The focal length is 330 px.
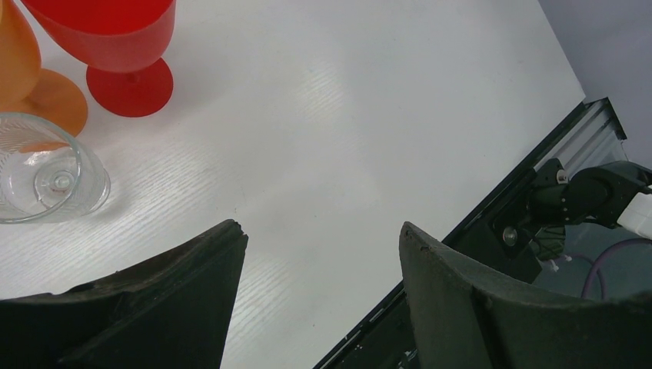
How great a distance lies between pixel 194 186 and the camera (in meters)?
0.341

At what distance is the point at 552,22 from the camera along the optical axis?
64.0 cm

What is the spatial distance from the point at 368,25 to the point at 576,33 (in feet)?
1.491

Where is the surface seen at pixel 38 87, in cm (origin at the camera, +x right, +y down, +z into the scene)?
(-26.1, -9.0, 29.4)

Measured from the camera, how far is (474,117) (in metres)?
0.508

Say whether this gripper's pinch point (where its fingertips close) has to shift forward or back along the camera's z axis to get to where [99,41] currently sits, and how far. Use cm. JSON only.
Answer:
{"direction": "forward", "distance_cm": 3.0}

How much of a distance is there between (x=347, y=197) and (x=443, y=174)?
6.14 inches

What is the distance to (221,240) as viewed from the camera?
0.392 feet

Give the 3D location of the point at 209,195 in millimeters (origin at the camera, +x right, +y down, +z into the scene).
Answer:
(-126, 8, 346)

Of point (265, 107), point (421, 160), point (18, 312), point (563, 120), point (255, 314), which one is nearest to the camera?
point (18, 312)

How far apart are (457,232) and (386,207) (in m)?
0.122

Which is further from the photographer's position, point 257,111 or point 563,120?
point 563,120

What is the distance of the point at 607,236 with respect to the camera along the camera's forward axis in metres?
0.608

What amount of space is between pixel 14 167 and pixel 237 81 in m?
0.210

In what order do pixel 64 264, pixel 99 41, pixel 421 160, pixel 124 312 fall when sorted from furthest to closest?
pixel 421 160 → pixel 64 264 → pixel 99 41 → pixel 124 312

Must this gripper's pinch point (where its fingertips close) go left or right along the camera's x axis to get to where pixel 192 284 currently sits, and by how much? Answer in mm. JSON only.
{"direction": "left", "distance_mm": 35}

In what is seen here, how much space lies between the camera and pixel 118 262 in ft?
1.013

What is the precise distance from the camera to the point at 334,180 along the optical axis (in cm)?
40.4

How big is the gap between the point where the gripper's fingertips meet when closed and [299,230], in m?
0.235

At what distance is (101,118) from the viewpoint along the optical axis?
31.4cm

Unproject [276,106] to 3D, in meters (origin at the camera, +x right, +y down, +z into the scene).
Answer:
(-0.063, -0.094, 0.384)

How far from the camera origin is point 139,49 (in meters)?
0.202

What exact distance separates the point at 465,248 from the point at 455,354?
42.6 centimetres

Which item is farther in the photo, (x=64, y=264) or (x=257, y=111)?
(x=257, y=111)

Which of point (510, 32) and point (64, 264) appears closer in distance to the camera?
point (64, 264)

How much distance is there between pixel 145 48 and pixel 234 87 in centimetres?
16.5

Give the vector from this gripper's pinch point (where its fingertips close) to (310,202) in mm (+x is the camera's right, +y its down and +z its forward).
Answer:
(-19, 0, 240)
